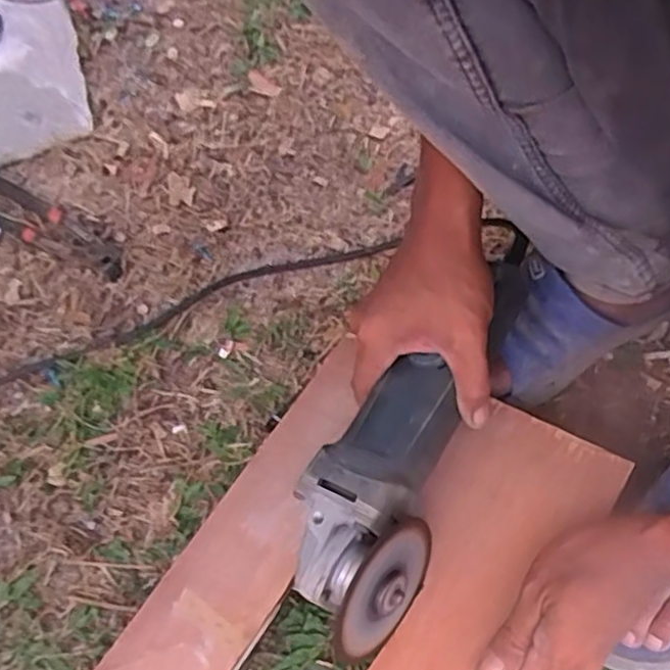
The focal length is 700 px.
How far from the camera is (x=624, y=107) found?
38.3cm

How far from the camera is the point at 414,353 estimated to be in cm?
45.7

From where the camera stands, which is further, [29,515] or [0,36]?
[0,36]

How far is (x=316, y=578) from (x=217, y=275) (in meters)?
0.35

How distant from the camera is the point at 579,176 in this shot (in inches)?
17.35

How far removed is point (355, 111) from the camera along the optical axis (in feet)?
2.55

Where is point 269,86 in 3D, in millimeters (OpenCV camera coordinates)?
(-61, -254, 825)

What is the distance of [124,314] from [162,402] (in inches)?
4.15

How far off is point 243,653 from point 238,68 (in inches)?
24.77

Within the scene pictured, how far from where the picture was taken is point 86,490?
57.5cm

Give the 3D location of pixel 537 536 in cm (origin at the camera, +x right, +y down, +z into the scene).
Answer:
(13.7, 13.7, 44.2)

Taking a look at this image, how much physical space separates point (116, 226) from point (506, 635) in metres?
0.55

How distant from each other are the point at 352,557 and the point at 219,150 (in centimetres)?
50.9

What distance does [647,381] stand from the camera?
0.54 metres

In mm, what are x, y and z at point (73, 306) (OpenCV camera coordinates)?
(-230, -17, 686)

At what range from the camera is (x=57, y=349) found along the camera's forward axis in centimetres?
65.6

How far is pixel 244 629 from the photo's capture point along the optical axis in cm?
45.9

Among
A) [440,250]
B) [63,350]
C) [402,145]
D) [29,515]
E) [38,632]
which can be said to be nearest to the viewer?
[440,250]

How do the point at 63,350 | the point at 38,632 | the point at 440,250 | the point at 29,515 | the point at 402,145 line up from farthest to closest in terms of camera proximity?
the point at 402,145 → the point at 63,350 → the point at 29,515 → the point at 38,632 → the point at 440,250

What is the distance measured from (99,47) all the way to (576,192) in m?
0.66

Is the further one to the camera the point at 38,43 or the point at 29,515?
the point at 38,43

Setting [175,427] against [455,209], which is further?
[175,427]

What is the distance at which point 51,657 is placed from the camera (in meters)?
0.50
